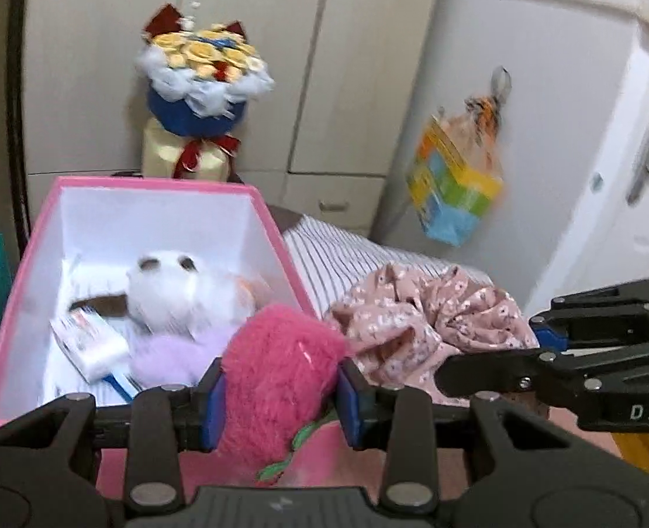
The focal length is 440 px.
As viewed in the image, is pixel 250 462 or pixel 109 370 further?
pixel 109 370

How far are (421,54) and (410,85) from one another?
101 mm

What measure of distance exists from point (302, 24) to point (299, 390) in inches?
41.36

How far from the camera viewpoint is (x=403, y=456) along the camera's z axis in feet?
0.238

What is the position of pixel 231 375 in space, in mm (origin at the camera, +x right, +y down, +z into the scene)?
(-28, 35, 130)

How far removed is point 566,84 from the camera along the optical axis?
0.751 m

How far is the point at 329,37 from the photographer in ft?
3.331

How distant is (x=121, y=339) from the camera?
1.040 ft

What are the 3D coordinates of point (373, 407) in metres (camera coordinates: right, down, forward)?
(0.013, 0.037, 0.108)

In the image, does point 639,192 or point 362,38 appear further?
point 362,38

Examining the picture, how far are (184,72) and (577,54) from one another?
0.772m

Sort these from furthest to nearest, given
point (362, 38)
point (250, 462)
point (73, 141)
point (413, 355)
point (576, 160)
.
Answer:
point (362, 38) → point (73, 141) → point (576, 160) → point (413, 355) → point (250, 462)

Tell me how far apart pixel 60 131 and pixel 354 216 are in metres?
0.910

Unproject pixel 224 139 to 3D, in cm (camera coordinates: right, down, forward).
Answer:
(-20.3, -25.9, 86.2)

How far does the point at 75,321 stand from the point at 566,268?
90.2 centimetres

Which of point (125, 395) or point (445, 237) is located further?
point (445, 237)

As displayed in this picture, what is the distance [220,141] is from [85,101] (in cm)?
35.5

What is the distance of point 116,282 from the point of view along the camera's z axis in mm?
415

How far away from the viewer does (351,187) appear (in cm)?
133.0

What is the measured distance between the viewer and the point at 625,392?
0.131 metres

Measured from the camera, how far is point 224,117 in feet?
2.572

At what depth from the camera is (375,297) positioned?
0.730ft

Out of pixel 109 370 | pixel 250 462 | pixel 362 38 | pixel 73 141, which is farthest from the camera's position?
pixel 362 38
